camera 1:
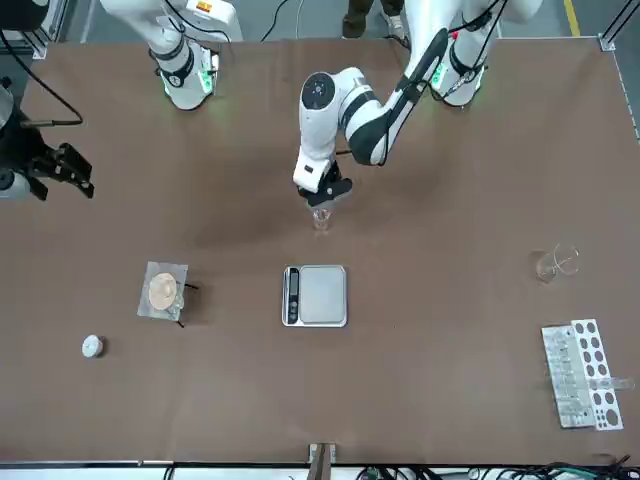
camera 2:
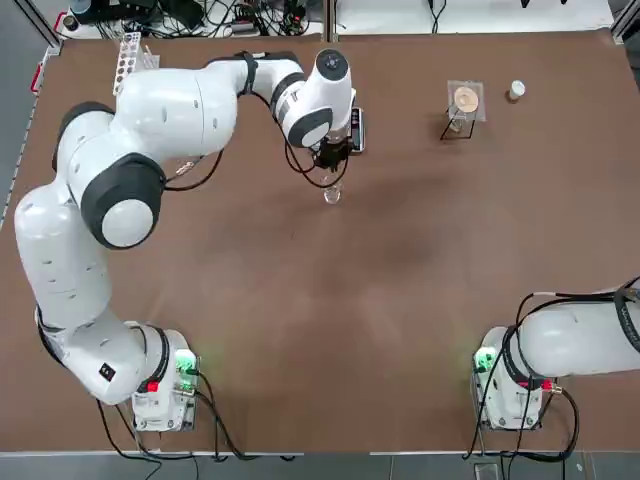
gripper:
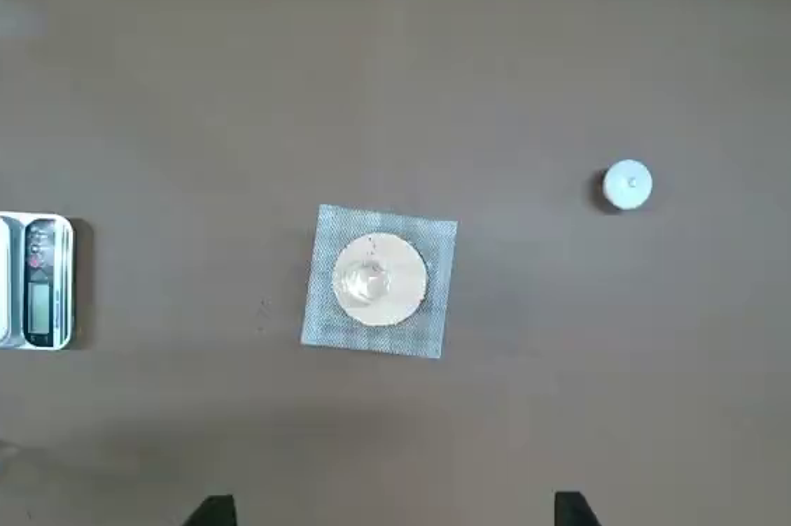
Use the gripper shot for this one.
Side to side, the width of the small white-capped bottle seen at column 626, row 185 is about 52 millimetres.
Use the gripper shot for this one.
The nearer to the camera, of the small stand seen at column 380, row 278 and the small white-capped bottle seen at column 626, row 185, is the small stand.
